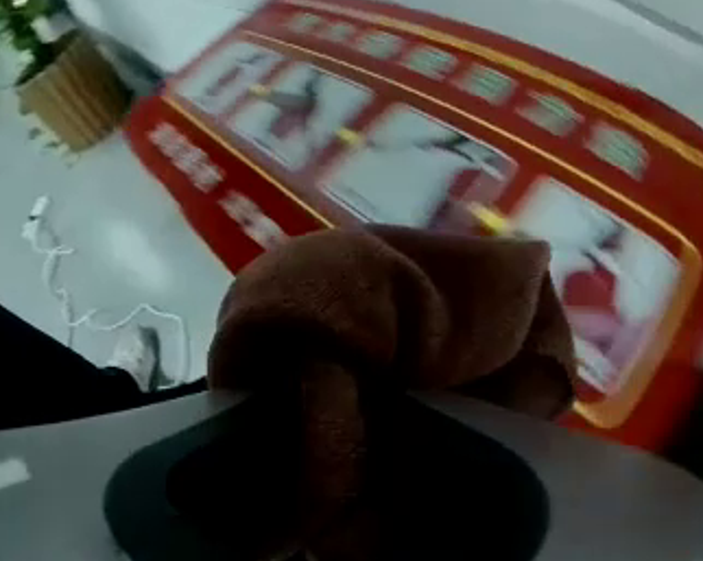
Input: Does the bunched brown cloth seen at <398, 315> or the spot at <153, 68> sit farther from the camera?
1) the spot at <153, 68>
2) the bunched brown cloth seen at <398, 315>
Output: 1
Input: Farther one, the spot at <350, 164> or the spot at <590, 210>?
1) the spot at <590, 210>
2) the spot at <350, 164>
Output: 2
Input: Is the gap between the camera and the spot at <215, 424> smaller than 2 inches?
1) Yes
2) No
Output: 2
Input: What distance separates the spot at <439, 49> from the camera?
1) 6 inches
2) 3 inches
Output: 1
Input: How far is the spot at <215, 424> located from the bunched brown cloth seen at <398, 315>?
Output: 2 inches
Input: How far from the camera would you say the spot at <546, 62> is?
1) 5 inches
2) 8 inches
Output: 1
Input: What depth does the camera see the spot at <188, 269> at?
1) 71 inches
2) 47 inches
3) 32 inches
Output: 3
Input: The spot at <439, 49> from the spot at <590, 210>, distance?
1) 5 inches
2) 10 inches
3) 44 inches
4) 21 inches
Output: 1
